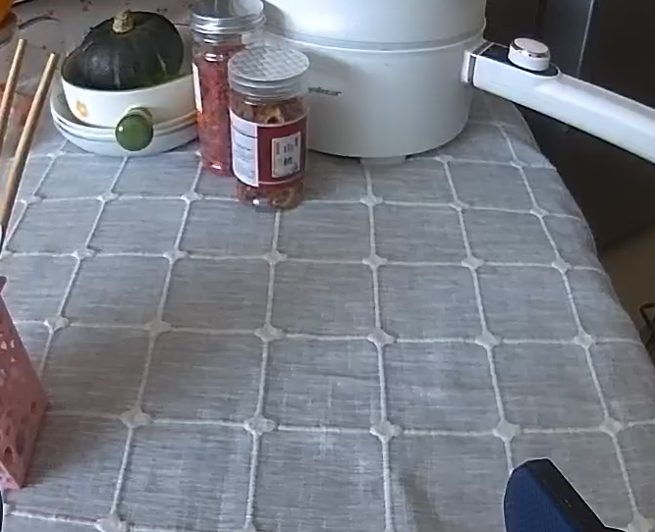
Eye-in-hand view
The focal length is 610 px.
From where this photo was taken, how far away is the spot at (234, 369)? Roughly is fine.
36 centimeters
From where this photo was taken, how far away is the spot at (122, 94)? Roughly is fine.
47 centimeters
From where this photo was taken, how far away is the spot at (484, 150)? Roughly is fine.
55 centimeters
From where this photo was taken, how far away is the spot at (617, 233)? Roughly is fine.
89 centimeters
